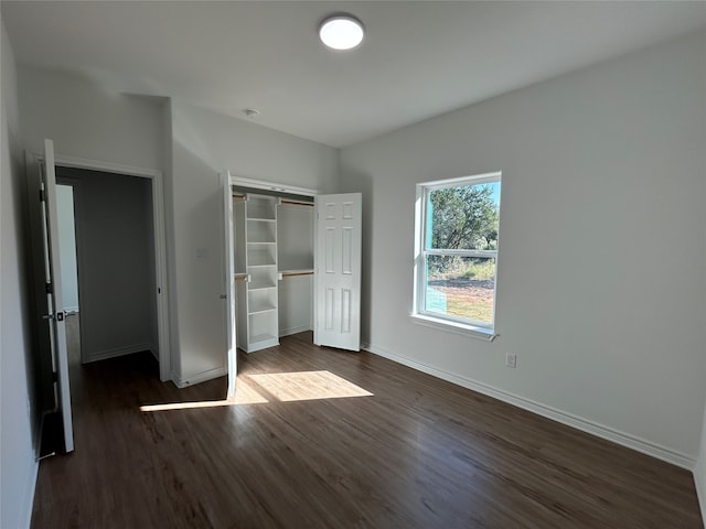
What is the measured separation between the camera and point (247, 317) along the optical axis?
388cm

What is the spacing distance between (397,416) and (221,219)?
2454mm

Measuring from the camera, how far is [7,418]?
51.7 inches

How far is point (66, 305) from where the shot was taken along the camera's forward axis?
5805mm

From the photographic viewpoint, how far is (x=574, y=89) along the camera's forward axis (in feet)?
7.44

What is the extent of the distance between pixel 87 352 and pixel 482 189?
15.3 ft

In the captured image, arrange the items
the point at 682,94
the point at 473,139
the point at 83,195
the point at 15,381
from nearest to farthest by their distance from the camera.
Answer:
1. the point at 15,381
2. the point at 682,94
3. the point at 473,139
4. the point at 83,195

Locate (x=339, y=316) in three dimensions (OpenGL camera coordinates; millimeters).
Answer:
(-178, -677, -3973)

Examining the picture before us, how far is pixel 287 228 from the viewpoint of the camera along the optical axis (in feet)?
15.1

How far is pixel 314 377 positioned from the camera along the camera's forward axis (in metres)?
3.19

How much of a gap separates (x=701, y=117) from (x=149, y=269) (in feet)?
16.7

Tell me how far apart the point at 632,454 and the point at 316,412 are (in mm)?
2234

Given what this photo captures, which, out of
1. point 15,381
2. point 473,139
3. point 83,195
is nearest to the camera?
point 15,381

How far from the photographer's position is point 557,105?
235cm

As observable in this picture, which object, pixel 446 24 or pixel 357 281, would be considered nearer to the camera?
pixel 446 24

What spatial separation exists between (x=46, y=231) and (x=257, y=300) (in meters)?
2.43

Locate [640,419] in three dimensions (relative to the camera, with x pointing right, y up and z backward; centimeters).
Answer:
(196, -105, -209)

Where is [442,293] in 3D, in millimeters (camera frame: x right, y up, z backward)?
(959, -312, -3281)

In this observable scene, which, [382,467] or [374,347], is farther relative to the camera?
[374,347]

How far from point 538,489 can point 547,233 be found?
1755mm

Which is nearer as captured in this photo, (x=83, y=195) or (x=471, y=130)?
(x=471, y=130)

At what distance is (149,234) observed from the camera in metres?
3.70

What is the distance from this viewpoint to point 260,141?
339 centimetres
